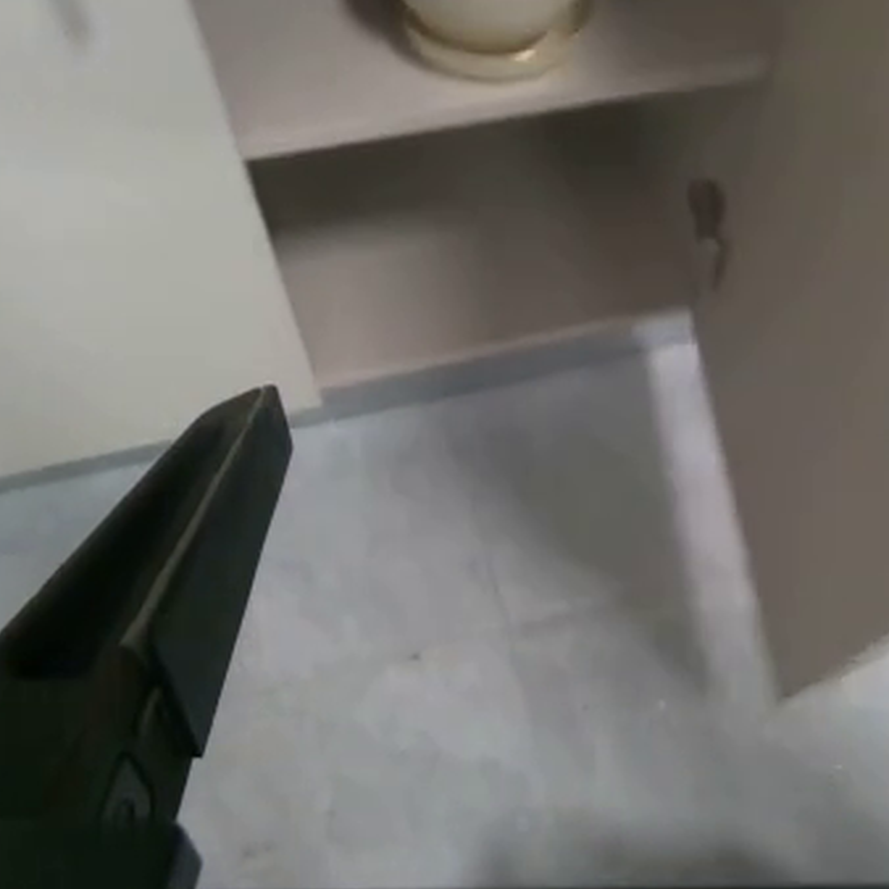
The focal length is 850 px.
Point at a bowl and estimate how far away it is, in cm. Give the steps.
Location: (490, 6)
Edges: (408, 9), (572, 9)
Size in the image = 572 − 408 = 164 px
True size ≈ 10.8 cm
Distance from the camera = focal length × true size / size in the image = 850 × 10.8 / 164 = 56.0 cm
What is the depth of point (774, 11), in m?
0.62
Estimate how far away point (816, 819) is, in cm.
77.7
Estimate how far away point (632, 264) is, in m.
0.90
